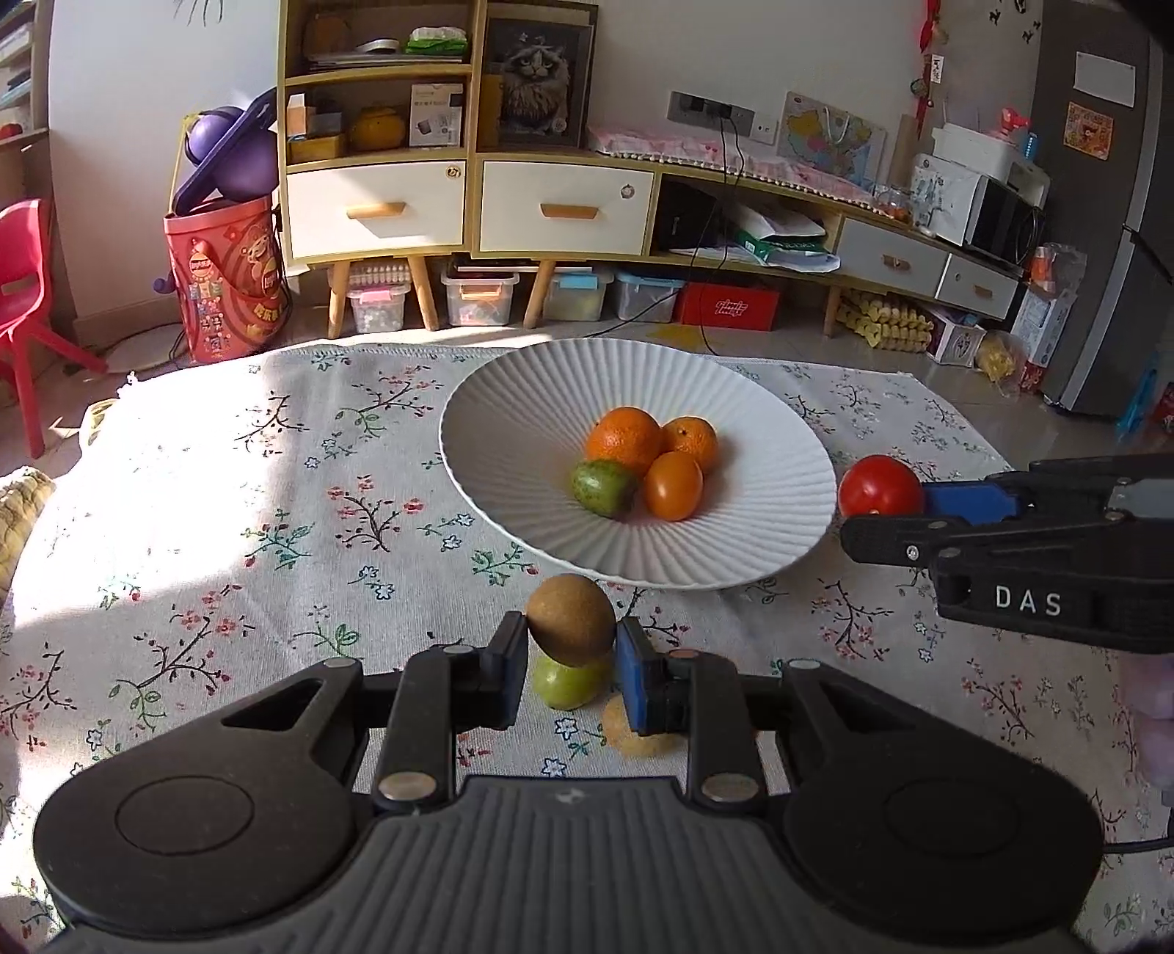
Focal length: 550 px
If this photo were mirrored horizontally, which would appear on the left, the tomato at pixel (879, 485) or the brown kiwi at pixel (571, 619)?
the tomato
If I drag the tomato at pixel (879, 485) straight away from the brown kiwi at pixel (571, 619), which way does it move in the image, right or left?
right
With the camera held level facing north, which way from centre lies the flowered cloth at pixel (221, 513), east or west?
west
